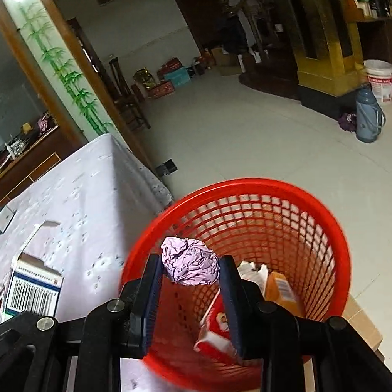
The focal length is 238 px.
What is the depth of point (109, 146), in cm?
65.9
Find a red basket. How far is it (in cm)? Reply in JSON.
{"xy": [327, 219], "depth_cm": 17.6}
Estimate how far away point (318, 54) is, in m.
1.288
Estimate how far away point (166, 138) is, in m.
2.435
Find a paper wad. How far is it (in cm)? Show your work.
Position in the image: (190, 261)
Opposite edges: (161, 261), (217, 261)
Span in the image = 217 − 161 = 56 px
Real span ≈ 2.7 cm
Depth = focal length × real span / span in the image = 238 × 2.7 / 56 = 11.5 cm
